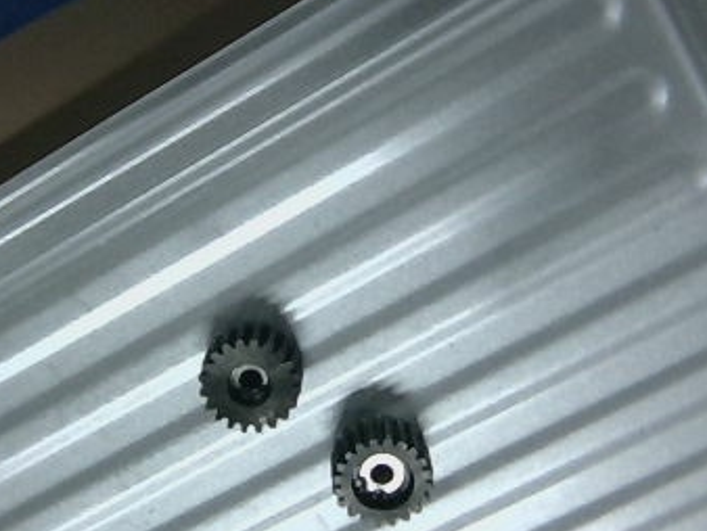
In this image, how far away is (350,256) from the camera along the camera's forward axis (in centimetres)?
20.7

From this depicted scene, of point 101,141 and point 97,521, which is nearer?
point 101,141

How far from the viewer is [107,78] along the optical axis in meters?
0.201

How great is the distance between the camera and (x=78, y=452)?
0.707ft

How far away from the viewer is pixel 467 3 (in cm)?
19.6

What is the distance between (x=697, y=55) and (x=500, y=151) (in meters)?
0.042

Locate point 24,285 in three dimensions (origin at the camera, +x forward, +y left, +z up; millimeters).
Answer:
(208, 72, -4)

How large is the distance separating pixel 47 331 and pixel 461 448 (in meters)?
0.094

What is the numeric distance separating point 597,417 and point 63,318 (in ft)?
0.385

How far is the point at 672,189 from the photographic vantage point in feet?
0.667

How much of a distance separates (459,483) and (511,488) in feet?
0.037

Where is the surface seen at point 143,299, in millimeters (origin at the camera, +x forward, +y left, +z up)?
(209, 46, -7)

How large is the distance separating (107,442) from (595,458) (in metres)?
0.107

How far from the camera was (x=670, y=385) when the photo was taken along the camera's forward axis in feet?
0.694

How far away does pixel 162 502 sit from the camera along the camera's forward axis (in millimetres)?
218

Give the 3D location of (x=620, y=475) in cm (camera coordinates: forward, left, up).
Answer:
(21.6, -5.8, -4.6)

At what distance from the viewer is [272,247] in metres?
0.206

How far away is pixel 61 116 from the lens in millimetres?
203

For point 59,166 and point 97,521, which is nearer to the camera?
point 59,166

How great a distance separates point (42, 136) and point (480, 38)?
0.093 meters

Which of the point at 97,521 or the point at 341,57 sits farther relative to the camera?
the point at 97,521
